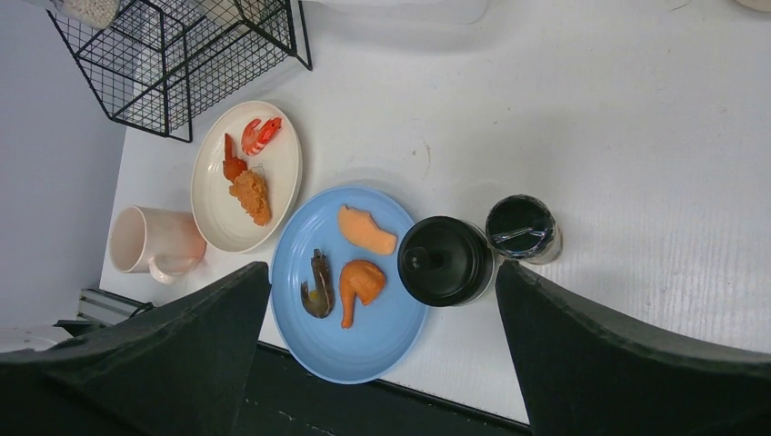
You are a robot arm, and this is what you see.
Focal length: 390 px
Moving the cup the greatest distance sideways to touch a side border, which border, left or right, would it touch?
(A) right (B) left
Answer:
A
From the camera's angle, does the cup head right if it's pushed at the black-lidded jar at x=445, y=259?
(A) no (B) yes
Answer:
B
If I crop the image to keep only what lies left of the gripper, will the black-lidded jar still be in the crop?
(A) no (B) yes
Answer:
A
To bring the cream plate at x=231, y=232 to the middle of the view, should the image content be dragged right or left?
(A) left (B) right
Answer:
B
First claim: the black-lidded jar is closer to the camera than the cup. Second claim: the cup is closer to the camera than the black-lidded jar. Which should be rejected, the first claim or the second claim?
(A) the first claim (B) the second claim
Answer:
B
